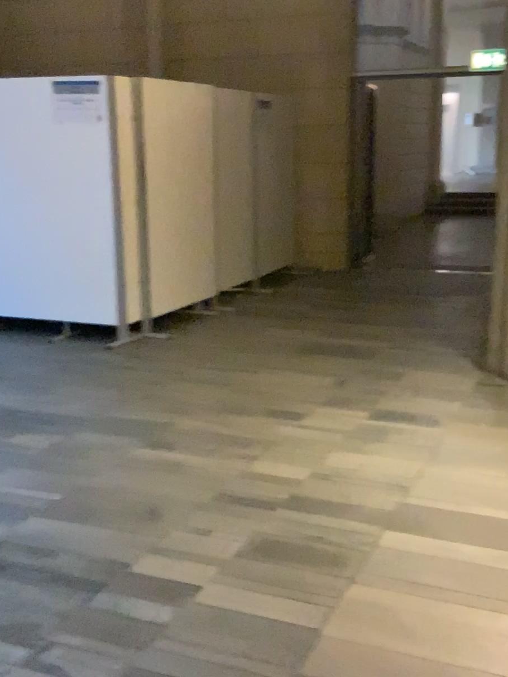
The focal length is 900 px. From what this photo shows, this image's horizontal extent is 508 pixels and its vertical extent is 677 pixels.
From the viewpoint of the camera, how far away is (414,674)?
252 cm

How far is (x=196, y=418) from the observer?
4.76m

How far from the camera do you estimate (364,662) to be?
8.48 feet

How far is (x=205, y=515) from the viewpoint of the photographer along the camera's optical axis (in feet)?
11.7

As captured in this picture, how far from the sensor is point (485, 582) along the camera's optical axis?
304 centimetres

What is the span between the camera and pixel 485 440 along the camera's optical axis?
14.6ft

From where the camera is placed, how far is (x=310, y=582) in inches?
120

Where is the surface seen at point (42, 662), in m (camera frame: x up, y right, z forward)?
(-0.93, -0.61, 2.57)

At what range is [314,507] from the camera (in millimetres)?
3663

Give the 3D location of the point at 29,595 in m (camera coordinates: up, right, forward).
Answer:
(-0.85, -0.74, 2.95)

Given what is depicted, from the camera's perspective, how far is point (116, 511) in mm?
3618
